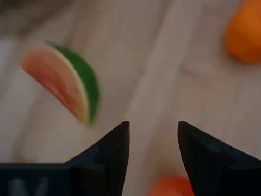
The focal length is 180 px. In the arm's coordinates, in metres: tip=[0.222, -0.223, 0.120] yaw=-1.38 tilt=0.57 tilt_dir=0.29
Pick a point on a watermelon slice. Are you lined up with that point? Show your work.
Watermelon slice: at (62, 81)
Going straight down, the gripper lands at: (153, 134)
Gap right in the image ≈ -0.120 m
Gap up in the image ≈ 0.068 m
Image right, in the arm's axes = (cos(yaw), sin(yaw)) = (cos(-1.38), sin(-1.38)) = (0.190, -0.982)
Image up, in the arm's axes = (-sin(yaw), cos(yaw)) = (0.982, 0.190)
Move = gap right · image right + gap up · image up = -0.120 · (0.190, -0.982) + 0.068 · (0.982, 0.190) = (0.044, 0.131) m
New position = tip + move = (0.222, -0.223) + (0.044, 0.131) = (0.266, -0.092) m
Distance to move = √(0.044² + 0.131²) = 0.138 m
Lined up (within 0.02 m)? 0.138 ≥ 0.02, so no
